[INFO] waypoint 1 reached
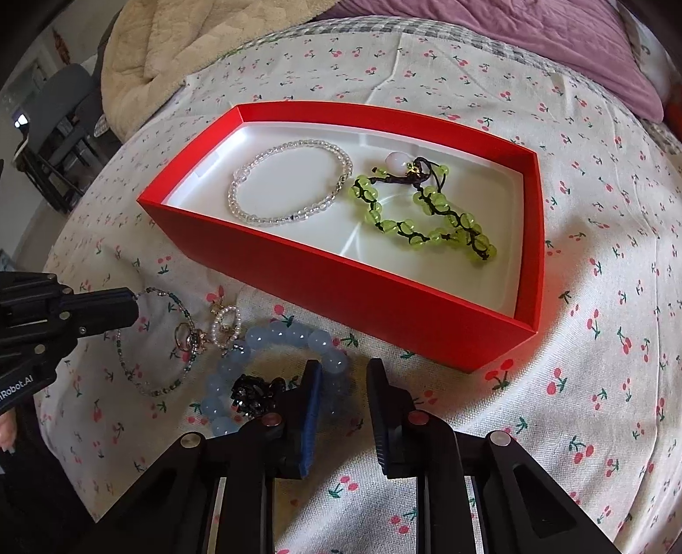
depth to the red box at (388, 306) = 8.5 centimeters
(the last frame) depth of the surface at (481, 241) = 8.8 centimeters
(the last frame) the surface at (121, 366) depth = 13.0 centimeters
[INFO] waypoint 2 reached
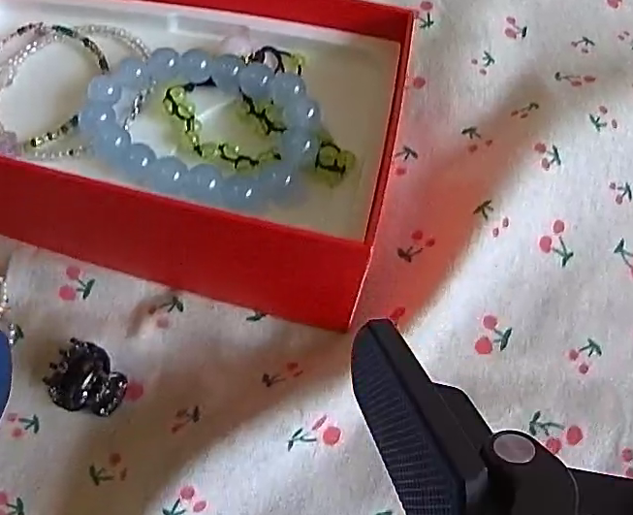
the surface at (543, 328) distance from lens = 19.7 centimeters
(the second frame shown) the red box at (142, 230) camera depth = 16.5 centimeters
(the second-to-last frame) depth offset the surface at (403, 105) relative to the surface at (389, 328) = 10.0 centimeters
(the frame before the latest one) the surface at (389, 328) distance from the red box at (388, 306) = 2.0 centimeters
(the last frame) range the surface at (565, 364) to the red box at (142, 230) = 14.6 centimeters
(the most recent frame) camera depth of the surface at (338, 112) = 18.7 centimeters
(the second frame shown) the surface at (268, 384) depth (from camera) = 18.7 centimeters
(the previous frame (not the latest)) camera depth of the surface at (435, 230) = 9.8 centimeters
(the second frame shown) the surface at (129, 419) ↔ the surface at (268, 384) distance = 4.6 centimeters
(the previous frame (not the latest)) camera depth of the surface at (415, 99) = 20.4 centimeters
